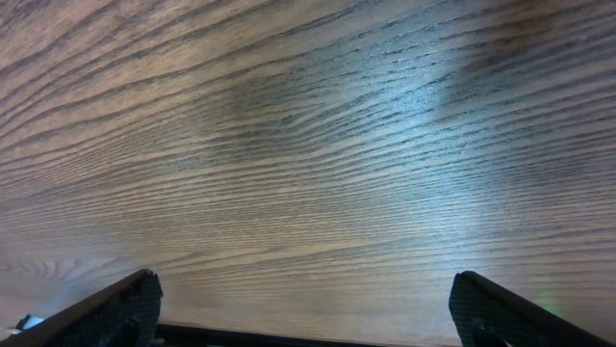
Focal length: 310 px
From this vantage point, how far off is point (414, 181)? Answer in centimeters.
Answer: 13.1
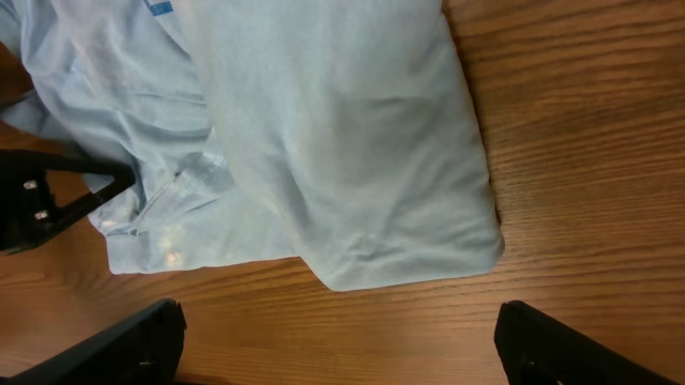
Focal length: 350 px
From this vantage point, how far off is point (43, 112)? Answer in centimeters.
Answer: 26.0
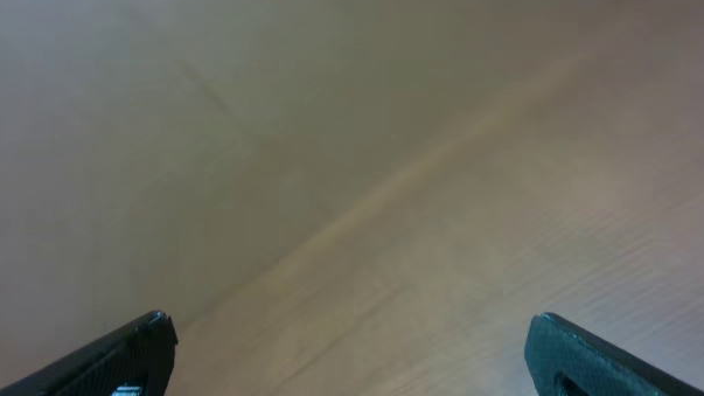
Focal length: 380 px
From this vantage point, how far off is point (0, 252)? Answer in centimeters.
Answer: 66.8
